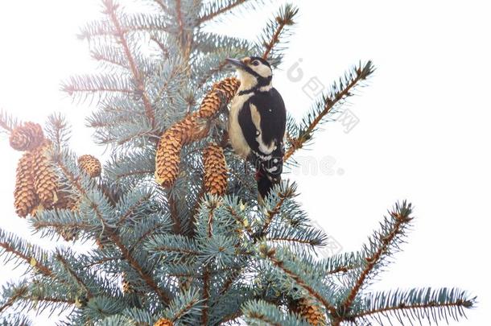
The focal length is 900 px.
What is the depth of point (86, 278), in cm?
123.4
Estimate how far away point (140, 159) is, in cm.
135.5
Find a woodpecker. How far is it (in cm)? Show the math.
Pixel: (257, 121)
Endpoints: (251, 56), (267, 193)
Size in the image = sqrt((267 - 251)^2 + (193 - 56)^2) = 138 px
Real size: about 22.5 cm
Distance = focal length * real size / size in the image = 900 * 22.5 / 138 = 146.7 cm
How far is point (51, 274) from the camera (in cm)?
123.8
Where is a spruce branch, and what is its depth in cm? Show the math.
Pixel: (110, 229)
Endpoints: (55, 155), (165, 302)
Size in the image = sqrt((165 - 55)^2 + (302 - 155)^2) = 184 px
Real size: about 24.4 cm
Distance = focal length * real size / size in the image = 900 * 24.4 / 184 = 119.3 cm
